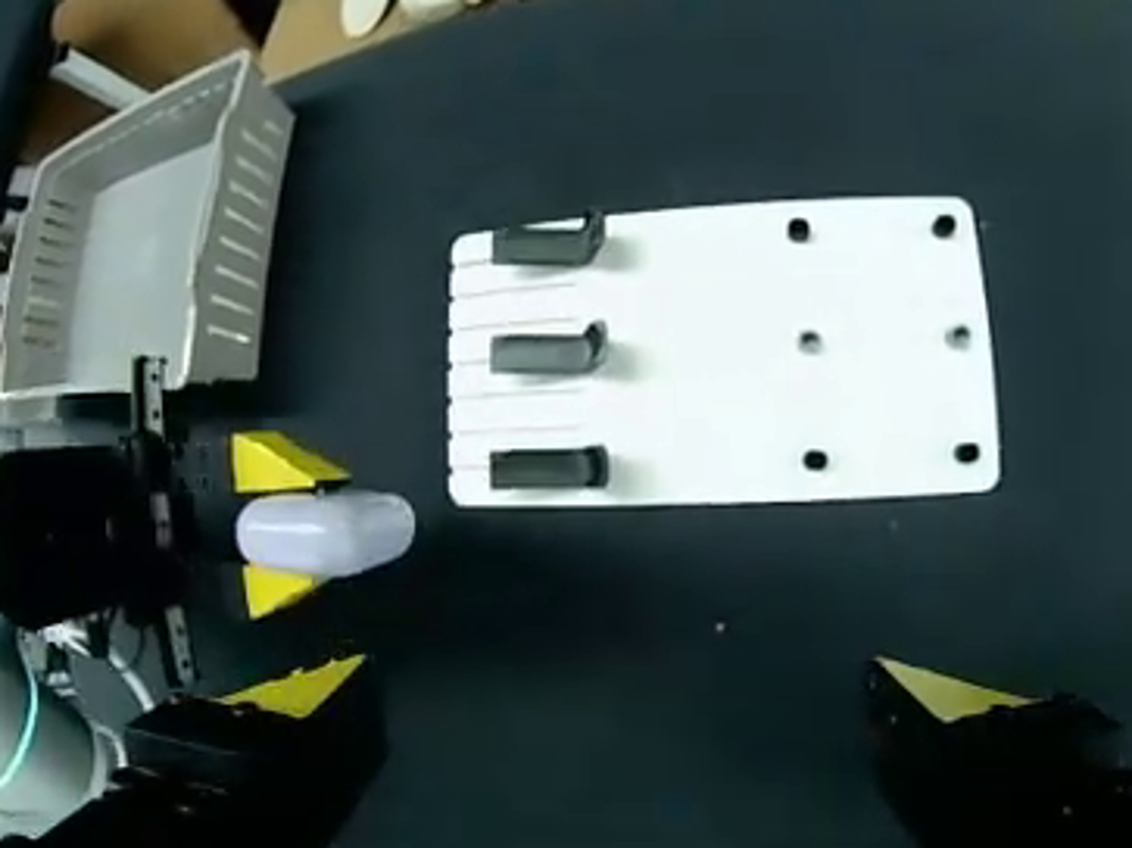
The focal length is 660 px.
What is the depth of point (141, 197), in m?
0.474
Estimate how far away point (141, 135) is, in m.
0.422
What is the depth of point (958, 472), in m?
0.305
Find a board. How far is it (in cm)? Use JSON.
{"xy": [865, 378], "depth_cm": 32.0}
